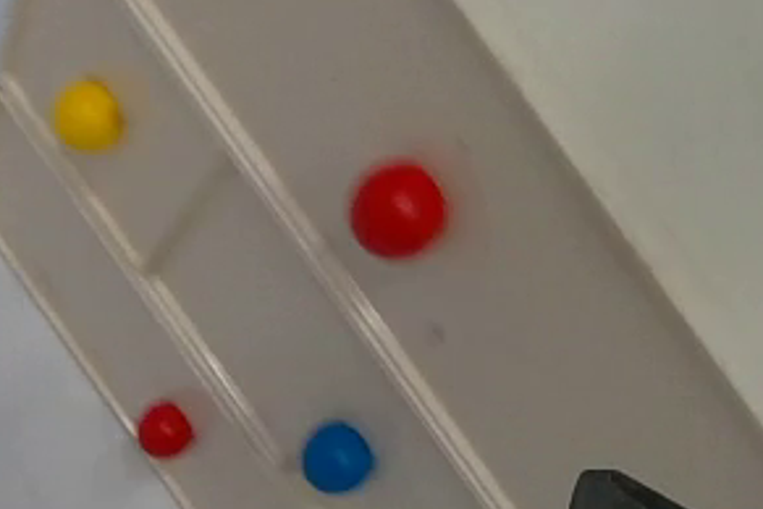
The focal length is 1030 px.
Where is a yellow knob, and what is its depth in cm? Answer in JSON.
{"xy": [87, 119], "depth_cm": 25.3}
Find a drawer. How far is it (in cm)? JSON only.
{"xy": [239, 499], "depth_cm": 32.5}
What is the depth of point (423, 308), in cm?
21.4
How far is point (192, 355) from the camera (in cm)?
29.6
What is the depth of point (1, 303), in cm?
36.8
